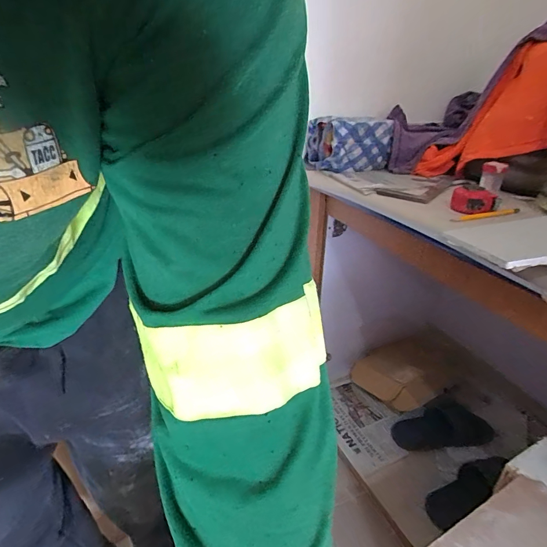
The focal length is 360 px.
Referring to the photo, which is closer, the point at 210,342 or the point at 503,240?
the point at 210,342

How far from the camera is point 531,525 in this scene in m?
0.41

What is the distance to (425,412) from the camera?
3.462 ft

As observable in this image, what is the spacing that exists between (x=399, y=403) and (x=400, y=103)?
0.85 meters

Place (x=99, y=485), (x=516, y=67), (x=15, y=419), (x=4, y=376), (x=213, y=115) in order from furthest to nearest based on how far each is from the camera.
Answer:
(x=516, y=67)
(x=99, y=485)
(x=15, y=419)
(x=4, y=376)
(x=213, y=115)

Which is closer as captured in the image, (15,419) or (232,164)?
(232,164)

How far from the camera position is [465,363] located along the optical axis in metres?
1.24

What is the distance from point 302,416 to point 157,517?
528mm

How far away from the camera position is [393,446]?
3.352ft

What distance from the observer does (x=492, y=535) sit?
15.65 inches

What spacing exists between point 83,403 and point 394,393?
2.983 feet

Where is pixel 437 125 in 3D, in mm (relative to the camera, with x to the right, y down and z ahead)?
(501, -451, 1111)

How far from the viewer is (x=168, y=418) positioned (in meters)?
0.19

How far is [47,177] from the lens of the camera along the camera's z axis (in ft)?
0.58

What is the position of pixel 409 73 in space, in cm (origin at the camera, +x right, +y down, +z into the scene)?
(35.9, -52.7, 96.3)

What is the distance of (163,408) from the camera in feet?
0.62

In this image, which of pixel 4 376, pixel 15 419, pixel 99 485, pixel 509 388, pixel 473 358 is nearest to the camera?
pixel 4 376

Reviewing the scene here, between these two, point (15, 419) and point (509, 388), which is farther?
point (509, 388)

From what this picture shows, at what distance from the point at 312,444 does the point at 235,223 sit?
12.0cm

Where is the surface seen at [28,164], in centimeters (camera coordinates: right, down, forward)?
(-11.3, -5.0, 16.7)

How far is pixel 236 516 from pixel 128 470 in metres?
0.42

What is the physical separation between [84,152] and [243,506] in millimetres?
189

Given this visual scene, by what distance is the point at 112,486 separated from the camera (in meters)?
0.53
